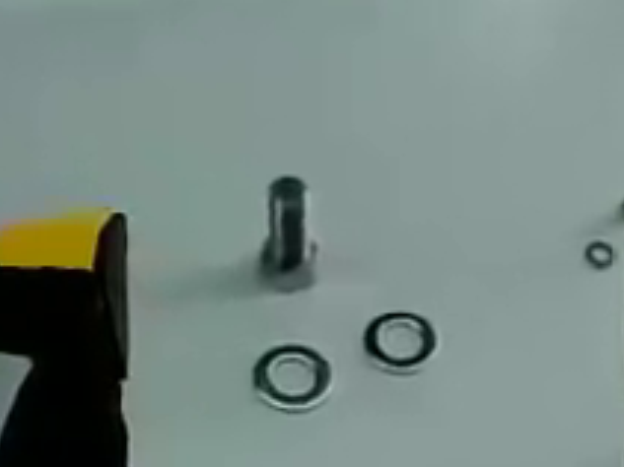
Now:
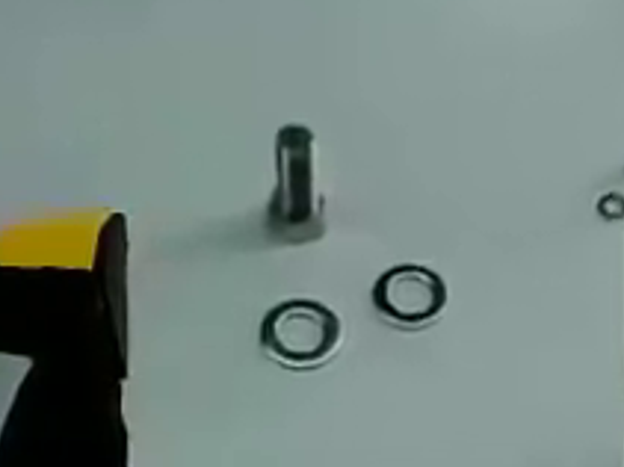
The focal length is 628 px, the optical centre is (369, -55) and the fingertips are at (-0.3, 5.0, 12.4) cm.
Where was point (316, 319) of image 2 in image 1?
[308, 364]
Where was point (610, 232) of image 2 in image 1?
[600, 275]
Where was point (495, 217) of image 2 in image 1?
[484, 264]
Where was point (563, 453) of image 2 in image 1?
out of view
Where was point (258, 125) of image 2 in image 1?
[253, 173]
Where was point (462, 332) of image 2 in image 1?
[453, 377]
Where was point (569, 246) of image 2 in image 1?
[558, 291]
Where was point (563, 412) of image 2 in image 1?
[553, 450]
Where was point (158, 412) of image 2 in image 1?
[153, 444]
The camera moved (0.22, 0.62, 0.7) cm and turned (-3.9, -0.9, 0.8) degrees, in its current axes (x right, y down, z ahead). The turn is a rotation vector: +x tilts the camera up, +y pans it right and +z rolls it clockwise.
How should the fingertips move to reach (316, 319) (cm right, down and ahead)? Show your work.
Same point in image 1: (308, 364)
Lens distortion: too large to triangulate
Depth by eye ≈ 25.2 cm
Right of the camera ≈ -2.4 cm
Down from the camera ≈ 17.3 cm
From the fingertips = (right, down, depth) - fingertips = (-2.4, 17.3, 25.2) - (-0.3, 5.0, 12.4) = (-2.1, 12.3, 12.8) cm
If I closed now, would that point be between the fingertips? no
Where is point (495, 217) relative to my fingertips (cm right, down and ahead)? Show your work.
Same point in image 1: (484, 264)
Lens distortion: too large to triangulate
Depth by eye ≈ 31.0 cm
Right of the camera ≈ 6.8 cm
Down from the camera ≈ 14.6 cm
From the fingertips = (right, down, depth) - fingertips = (6.8, 14.6, 31.0) - (-0.3, 5.0, 12.4) = (7.1, 9.6, 18.6) cm
If I closed now, would that point be between the fingertips? no
